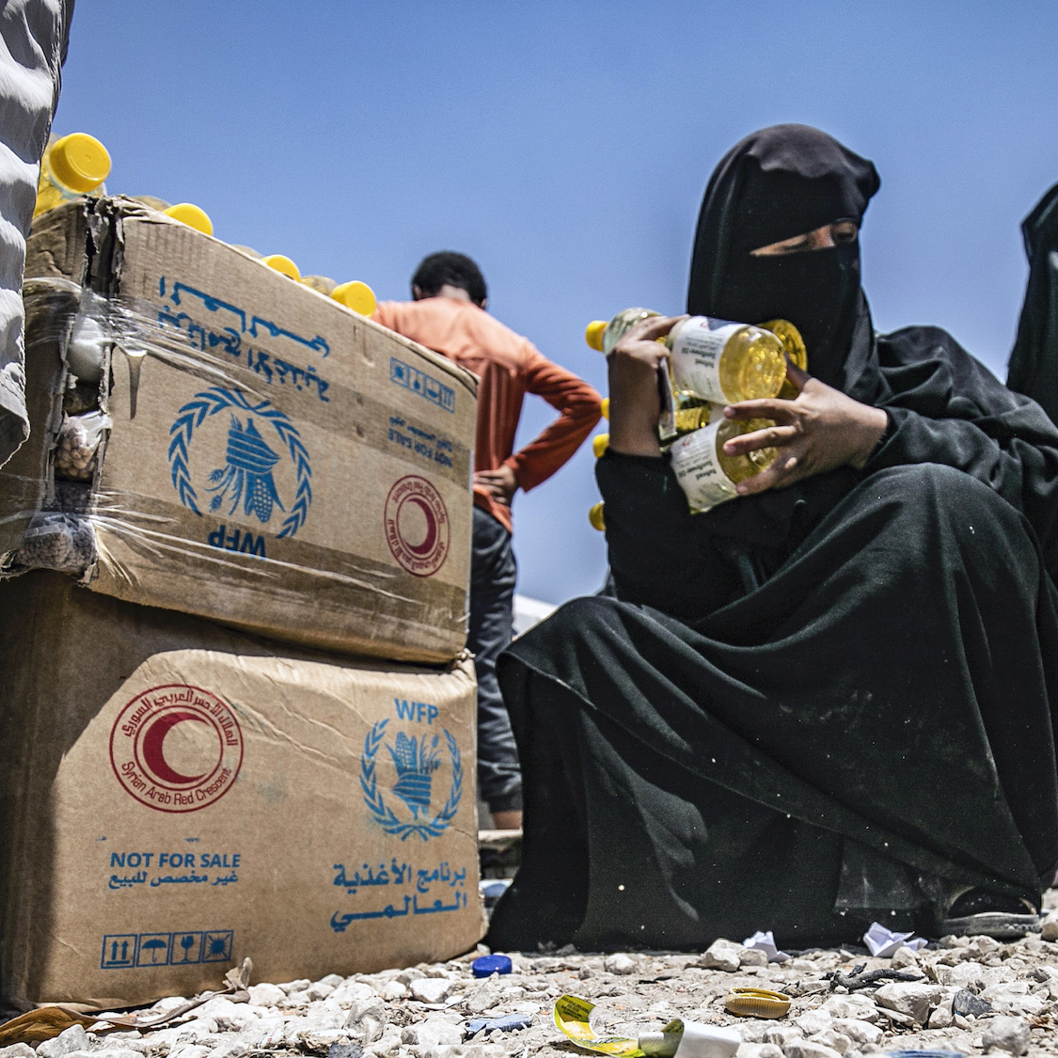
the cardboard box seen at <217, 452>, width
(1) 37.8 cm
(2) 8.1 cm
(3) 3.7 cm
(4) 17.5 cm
1
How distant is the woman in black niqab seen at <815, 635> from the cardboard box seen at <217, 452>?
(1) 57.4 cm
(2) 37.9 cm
1
